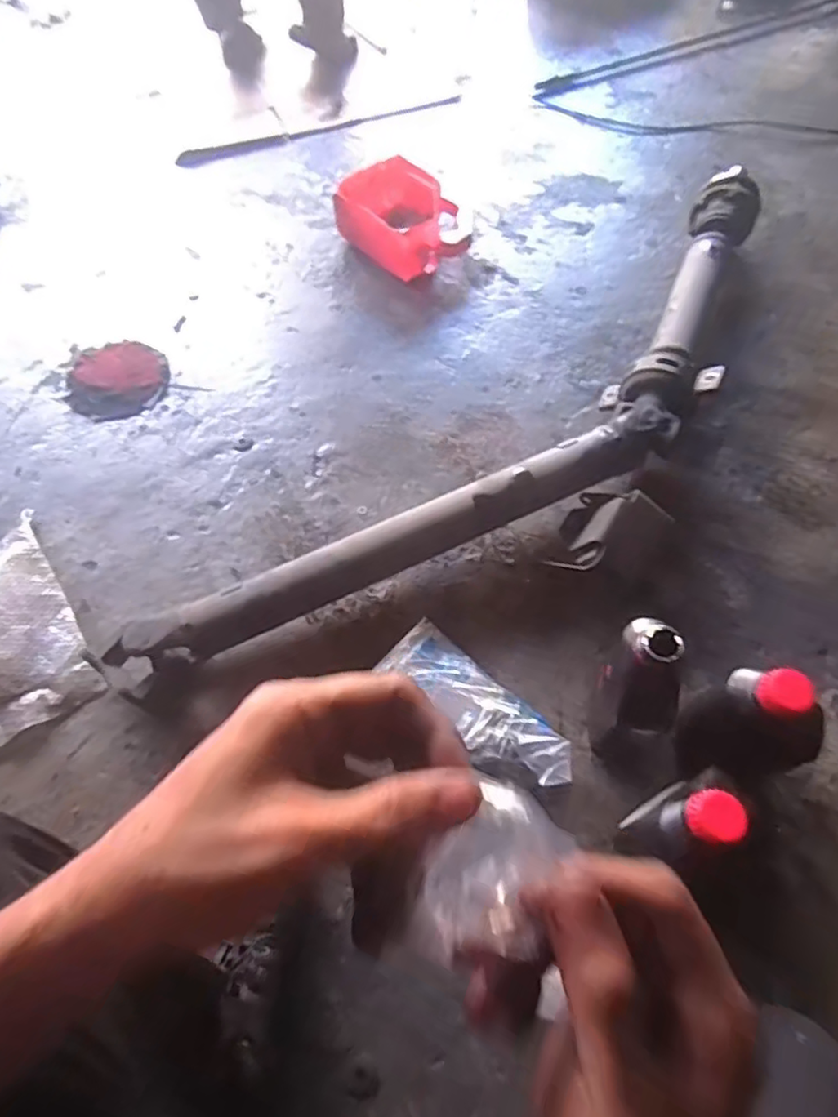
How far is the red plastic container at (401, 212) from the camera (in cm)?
126.8
